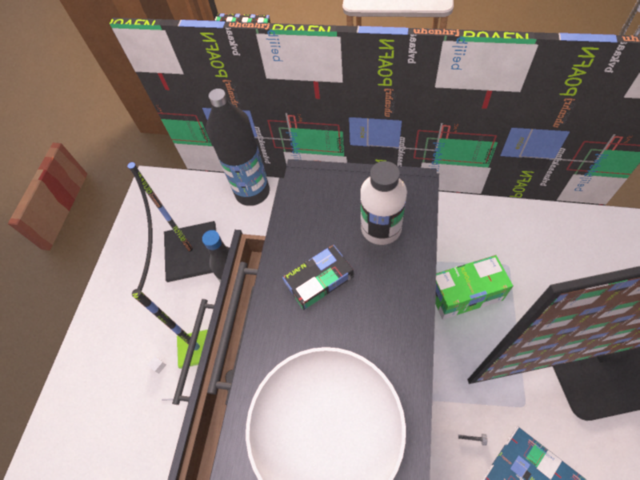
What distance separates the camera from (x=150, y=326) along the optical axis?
98.4 cm

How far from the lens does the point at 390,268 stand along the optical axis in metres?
0.548

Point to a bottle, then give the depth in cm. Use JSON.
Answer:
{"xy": [237, 150], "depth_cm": 93.6}

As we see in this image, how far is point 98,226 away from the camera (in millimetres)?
2018

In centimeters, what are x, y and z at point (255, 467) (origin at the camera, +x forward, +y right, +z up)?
(41.2, -5.7, -20.2)

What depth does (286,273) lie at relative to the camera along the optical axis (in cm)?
55.6

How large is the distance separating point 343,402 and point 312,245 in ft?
0.620

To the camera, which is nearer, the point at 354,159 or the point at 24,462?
the point at 24,462

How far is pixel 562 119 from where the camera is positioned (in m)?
1.071

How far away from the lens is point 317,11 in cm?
260.3

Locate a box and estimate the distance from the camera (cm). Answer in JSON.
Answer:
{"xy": [318, 277], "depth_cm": 52.7}

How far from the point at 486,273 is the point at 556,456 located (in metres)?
0.333

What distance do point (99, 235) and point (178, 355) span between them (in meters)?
1.278

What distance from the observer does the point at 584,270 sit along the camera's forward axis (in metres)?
0.963

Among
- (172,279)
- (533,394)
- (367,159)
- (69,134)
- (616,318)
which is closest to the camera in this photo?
(616,318)

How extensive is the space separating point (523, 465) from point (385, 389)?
0.506 meters

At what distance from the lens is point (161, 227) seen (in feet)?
3.615

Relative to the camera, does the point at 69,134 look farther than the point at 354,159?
Yes

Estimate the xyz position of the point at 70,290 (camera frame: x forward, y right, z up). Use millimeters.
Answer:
(1879, -1011, -202)
